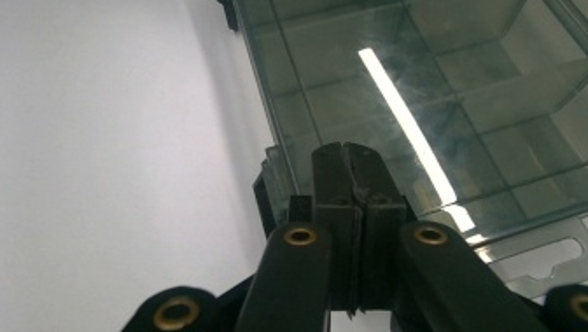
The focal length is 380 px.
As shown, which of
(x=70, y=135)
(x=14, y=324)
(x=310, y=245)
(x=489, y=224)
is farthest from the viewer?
(x=70, y=135)

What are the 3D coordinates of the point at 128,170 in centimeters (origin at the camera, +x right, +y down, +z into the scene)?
(-7.6, 0.2, 17.8)

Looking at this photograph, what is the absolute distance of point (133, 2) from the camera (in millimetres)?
222

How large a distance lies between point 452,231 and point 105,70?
194mm

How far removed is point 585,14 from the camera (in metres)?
0.146

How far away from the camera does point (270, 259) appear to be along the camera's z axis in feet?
0.218

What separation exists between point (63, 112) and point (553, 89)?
0.744ft

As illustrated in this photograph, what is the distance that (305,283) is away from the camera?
6.0 centimetres

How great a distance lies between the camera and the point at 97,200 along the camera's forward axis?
0.173 m

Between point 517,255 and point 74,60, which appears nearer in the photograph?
point 517,255

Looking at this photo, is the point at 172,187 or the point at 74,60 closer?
the point at 172,187

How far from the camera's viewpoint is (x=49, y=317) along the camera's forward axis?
0.154 meters

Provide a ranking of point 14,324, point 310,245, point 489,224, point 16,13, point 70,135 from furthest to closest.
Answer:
point 16,13
point 70,135
point 14,324
point 489,224
point 310,245

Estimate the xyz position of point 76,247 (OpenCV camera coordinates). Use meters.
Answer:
(-0.092, 0.034, 0.165)

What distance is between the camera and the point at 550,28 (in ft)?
0.534

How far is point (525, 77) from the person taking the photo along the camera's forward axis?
14.3cm

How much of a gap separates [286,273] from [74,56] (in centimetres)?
20.1

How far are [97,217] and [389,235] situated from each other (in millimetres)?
139

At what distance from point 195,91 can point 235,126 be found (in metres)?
0.030

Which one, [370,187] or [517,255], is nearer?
[370,187]

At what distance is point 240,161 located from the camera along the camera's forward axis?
178mm

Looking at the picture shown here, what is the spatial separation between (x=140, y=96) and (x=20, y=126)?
59 mm

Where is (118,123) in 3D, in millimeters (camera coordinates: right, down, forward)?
(-86, -21, 189)
